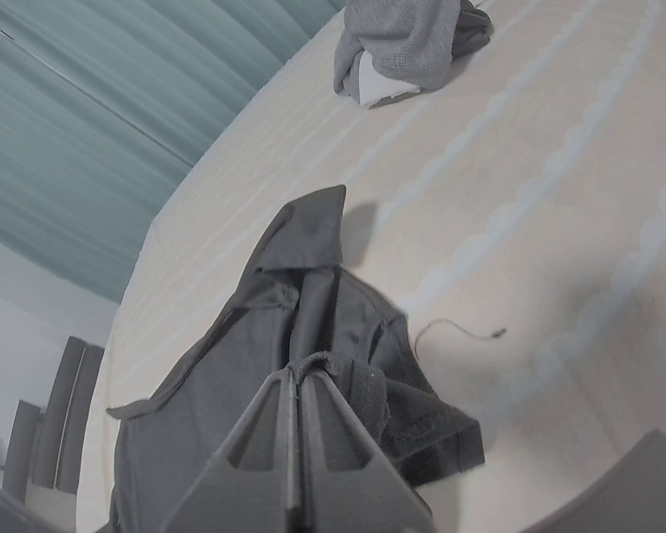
Q1. what depth is pixel 147,315 at
a: 49.6 cm b: 28.3 cm c: 16.1 cm d: 9.2 cm
A1. a

Q2. Please report the distance between the lens and pixel 444,309.
a: 15.2 cm b: 5.6 cm c: 9.3 cm d: 25.0 cm
A2. a

Q3. Depth-wise, which is further back, pixel 217,16 or pixel 185,175?
a: pixel 185,175 b: pixel 217,16
A3. a

Q4. Less than 30 cm from the camera: is that where pixel 272,344 is?
a: No b: Yes
A4. b

Q5. Checking: how far is pixel 347,231 from my camera right now?
a: 22.8 cm b: 5.8 cm c: 45.1 cm d: 11.6 cm
A5. a

Q6. Quick one: depth of pixel 510,319?
a: 26.4 cm b: 12.7 cm
A6. b

Q7. What is the distance between pixel 185,175 and pixel 510,319, measured point to point?
a: 165.9 cm b: 80.9 cm
A7. a

